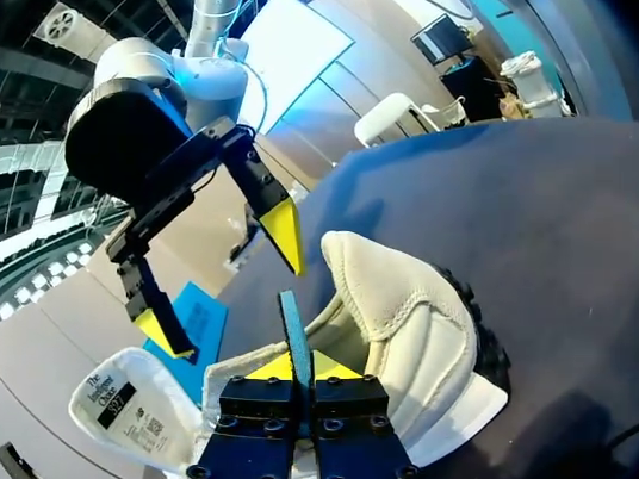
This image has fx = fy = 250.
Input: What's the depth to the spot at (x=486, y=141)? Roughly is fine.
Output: It's roughly 11 in from the lens.
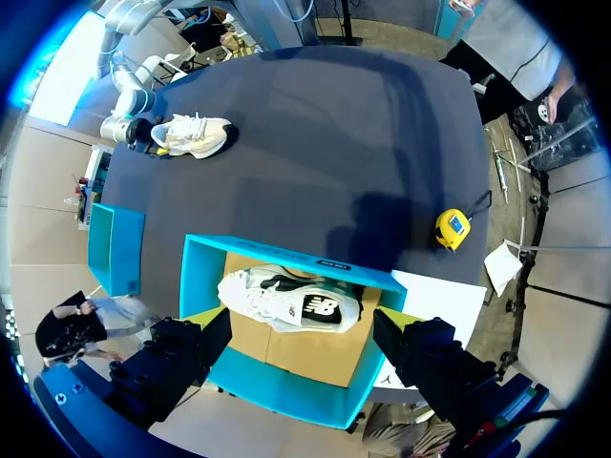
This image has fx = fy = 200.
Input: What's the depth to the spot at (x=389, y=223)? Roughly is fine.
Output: It's roughly 15 in from the lens.
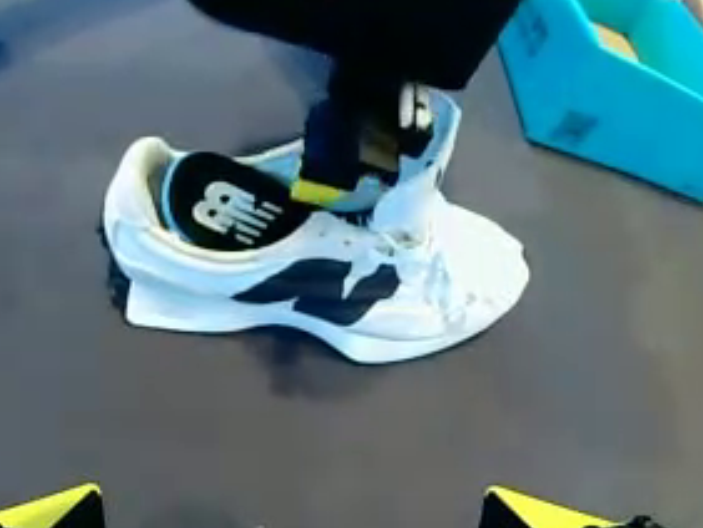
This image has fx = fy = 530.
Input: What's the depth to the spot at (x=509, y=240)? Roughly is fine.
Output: It's roughly 15 in from the lens.
